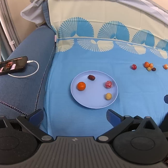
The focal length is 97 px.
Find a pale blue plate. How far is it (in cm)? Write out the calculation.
Location: (91, 102)
Endpoints: (70, 86), (118, 93)
Size in pixels = sqrt((118 - 70)^2 + (93 - 86)^2) = 49 px
Real size ≈ 19.7 cm
Depth = focal length * real size / size in pixels = 97 * 19.7 / 49 = 39.0 cm
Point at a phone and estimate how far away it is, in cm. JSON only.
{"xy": [9, 66], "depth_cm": 28.2}
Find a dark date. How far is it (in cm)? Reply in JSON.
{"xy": [91, 77], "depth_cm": 42.8}
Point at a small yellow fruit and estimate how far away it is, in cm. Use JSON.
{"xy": [108, 96], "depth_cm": 35.5}
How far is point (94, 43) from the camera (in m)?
0.645
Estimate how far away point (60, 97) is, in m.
0.388
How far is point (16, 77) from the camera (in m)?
0.272
